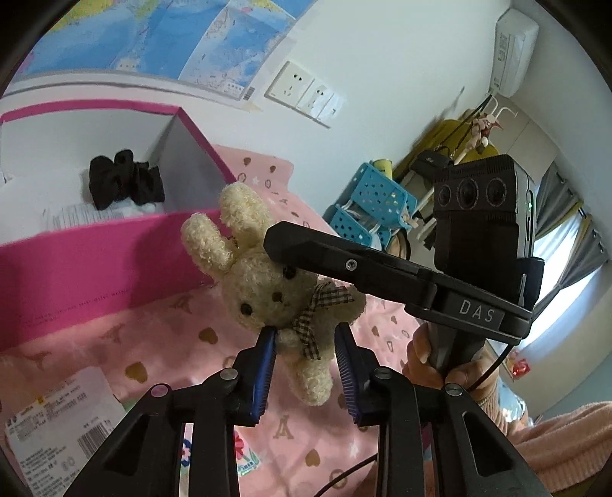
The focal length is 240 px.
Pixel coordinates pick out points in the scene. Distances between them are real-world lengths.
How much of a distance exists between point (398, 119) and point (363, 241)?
1.679 feet

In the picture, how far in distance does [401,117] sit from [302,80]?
0.539 m

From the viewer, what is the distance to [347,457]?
0.179 m

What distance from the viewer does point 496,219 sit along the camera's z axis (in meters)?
0.100

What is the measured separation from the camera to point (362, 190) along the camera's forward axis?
0.878 m

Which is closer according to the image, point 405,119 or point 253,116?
point 253,116

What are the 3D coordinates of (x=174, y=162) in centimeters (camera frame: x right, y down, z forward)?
(-18.2, -14.5, 26.2)

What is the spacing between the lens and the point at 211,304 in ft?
0.742

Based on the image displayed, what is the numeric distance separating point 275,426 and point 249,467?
0.058m

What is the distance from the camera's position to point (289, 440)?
0.552ft

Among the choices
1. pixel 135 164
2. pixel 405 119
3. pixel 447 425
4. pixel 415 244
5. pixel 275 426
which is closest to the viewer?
pixel 447 425

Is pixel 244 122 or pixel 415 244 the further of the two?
pixel 415 244

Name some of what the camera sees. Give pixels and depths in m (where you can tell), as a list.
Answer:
- pink box (77,268)
- blue basket rack (371,207): 0.873 m
- bunny (268,291): 0.111 m

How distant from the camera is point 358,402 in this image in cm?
6.6

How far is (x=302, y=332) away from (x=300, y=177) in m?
0.616

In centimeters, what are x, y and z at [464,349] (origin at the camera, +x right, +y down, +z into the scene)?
(10.7, 5.5, 12.7)

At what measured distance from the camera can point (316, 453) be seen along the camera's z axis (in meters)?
0.169

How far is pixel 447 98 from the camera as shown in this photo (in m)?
0.787
